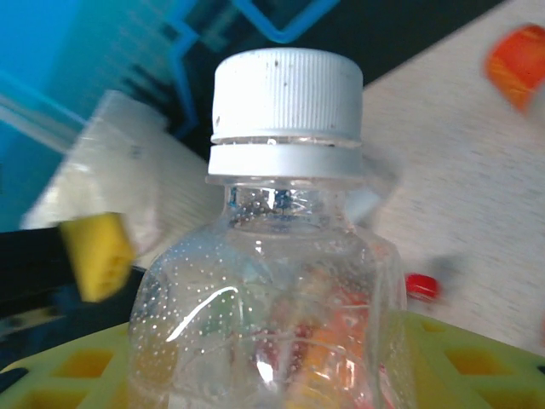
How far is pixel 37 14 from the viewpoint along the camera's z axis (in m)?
0.543

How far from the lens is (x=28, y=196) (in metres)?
0.711

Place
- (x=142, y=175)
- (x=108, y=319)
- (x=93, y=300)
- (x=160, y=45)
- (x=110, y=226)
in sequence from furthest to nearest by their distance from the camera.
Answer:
(x=108, y=319) → (x=160, y=45) → (x=142, y=175) → (x=93, y=300) → (x=110, y=226)

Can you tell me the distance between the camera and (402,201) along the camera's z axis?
385 mm

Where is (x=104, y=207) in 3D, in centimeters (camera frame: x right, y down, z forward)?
(-23.8, -0.1, 46.7)

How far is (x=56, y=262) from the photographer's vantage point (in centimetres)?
22.6

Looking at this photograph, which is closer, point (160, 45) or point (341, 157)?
point (341, 157)

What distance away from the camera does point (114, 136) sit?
1.535ft

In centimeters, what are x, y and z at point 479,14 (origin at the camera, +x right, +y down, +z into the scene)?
(26.9, -25.1, 43.0)

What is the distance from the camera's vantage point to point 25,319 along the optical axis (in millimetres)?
208

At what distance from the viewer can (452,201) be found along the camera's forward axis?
1.109 feet

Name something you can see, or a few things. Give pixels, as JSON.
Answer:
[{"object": "clear white-capped bottle", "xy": [281, 281]}]

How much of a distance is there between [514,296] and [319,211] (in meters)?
0.272

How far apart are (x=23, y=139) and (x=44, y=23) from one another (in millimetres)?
293

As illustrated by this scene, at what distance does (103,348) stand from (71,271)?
17.8 cm

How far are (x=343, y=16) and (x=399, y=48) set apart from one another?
0.096 meters

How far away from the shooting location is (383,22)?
45.9 cm

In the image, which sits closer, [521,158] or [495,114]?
[521,158]
